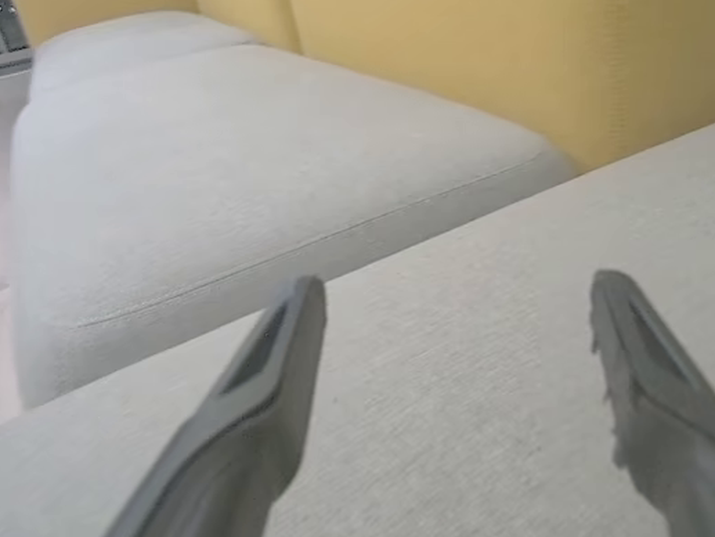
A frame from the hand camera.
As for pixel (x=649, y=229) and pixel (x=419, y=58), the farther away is pixel (x=419, y=58).
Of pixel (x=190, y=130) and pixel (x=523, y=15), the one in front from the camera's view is pixel (x=523, y=15).
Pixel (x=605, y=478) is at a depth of 25.5 centimeters.
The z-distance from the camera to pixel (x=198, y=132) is 86.6 centimeters.
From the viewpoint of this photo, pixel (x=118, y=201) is 72.0 centimeters away.
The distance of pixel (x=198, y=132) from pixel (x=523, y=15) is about 42.3 centimeters.
